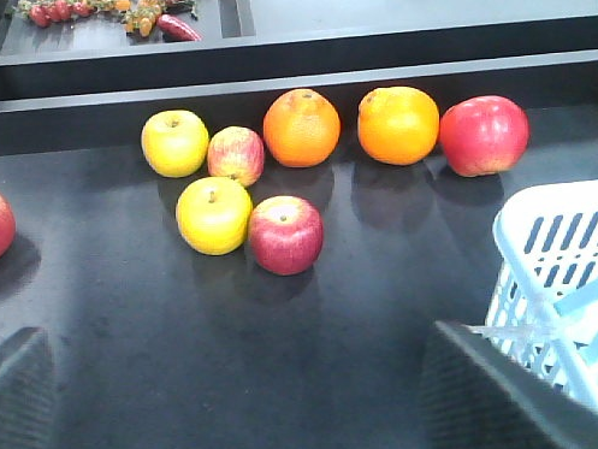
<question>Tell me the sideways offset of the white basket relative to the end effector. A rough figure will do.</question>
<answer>212 millimetres right.</answer>
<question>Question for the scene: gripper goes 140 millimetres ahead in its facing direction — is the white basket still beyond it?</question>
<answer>Yes.</answer>
